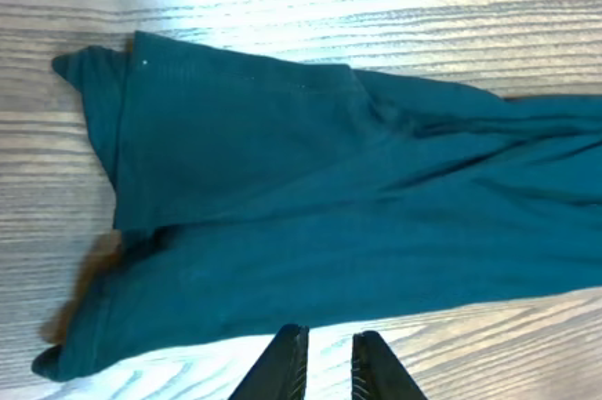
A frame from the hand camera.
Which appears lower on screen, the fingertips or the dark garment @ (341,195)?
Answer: The fingertips
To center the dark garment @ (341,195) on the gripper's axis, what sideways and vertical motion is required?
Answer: 0.006m right and 0.056m down
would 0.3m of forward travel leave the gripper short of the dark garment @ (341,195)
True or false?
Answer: False
